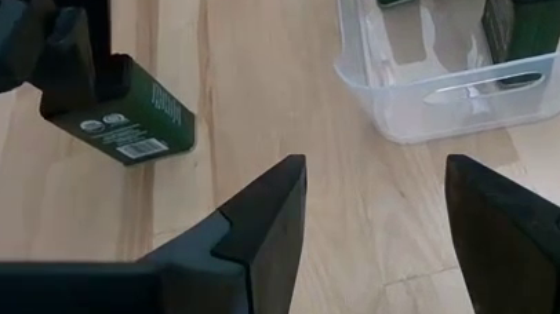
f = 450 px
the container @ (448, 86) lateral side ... right
